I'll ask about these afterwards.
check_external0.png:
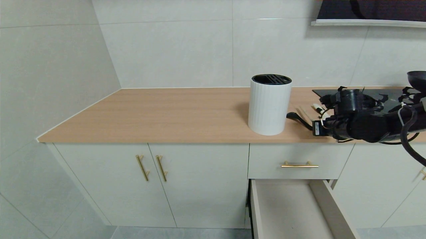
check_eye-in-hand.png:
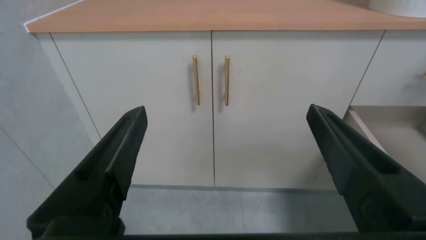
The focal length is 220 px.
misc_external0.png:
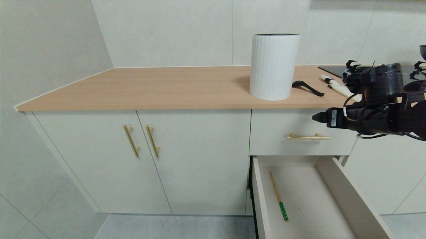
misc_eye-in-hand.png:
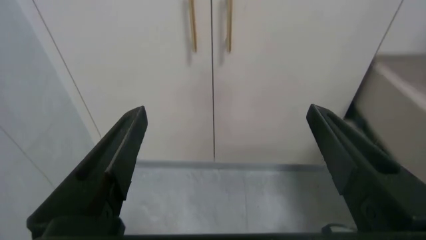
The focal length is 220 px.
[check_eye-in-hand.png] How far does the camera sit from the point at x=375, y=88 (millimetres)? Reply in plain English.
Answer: 603 mm.
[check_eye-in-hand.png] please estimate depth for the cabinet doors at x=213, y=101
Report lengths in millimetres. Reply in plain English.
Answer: 647 mm or so.
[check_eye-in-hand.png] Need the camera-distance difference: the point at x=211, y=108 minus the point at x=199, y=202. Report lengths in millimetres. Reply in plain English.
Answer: Something like -325 mm.
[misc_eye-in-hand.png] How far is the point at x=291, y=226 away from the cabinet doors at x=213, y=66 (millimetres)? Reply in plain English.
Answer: It's about 606 mm.
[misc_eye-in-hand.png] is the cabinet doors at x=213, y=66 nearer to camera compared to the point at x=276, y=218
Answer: yes
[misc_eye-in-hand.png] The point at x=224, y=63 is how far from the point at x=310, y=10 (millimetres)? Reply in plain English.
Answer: My estimate is 228 mm.
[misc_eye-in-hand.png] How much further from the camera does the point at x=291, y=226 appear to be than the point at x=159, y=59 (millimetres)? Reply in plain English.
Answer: 189 mm, approximately.
